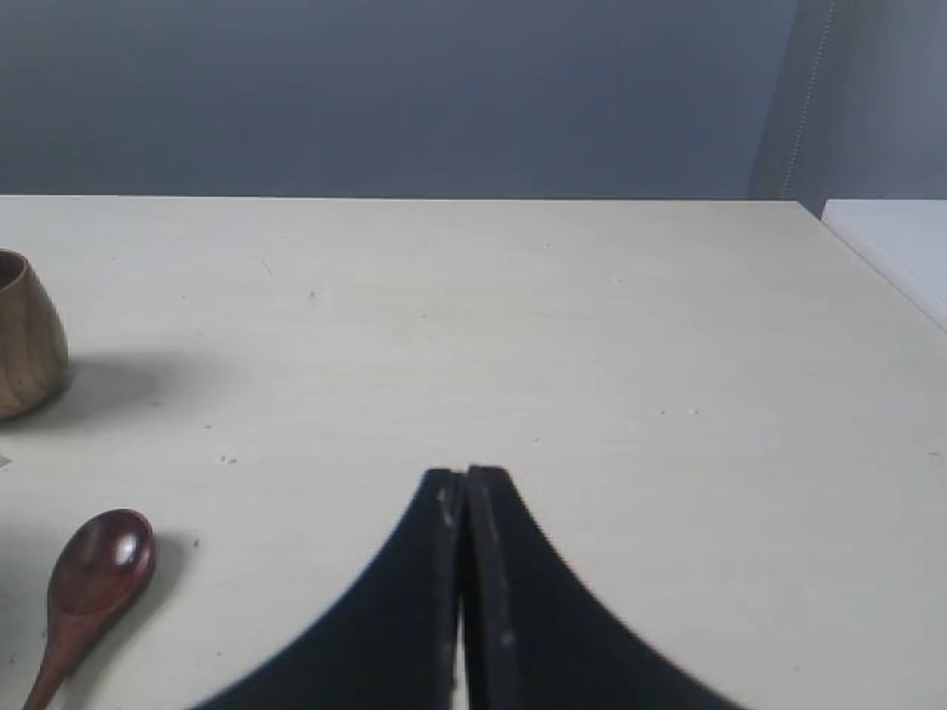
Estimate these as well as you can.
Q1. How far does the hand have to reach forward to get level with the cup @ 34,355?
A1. Roughly 10.2 inches.

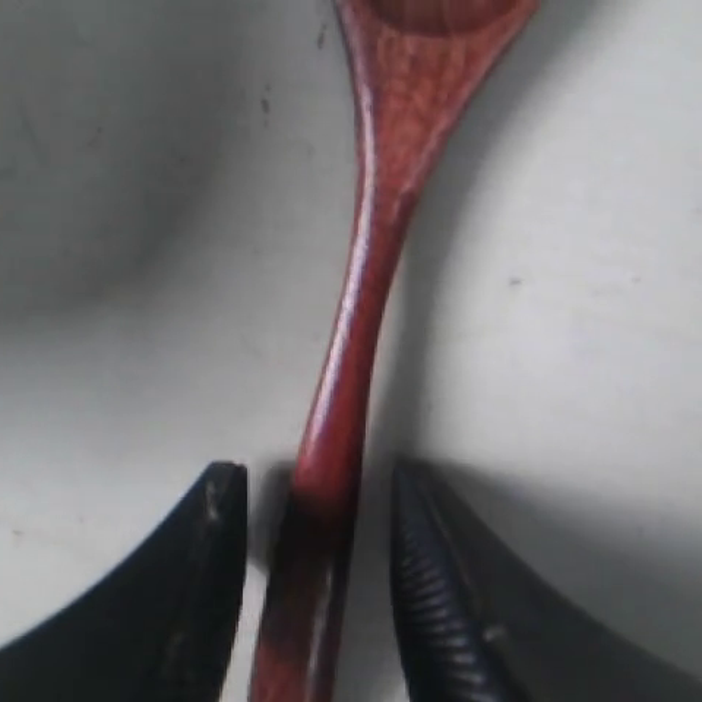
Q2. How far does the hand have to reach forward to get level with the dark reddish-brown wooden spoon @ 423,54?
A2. Roughly 0.3 inches.

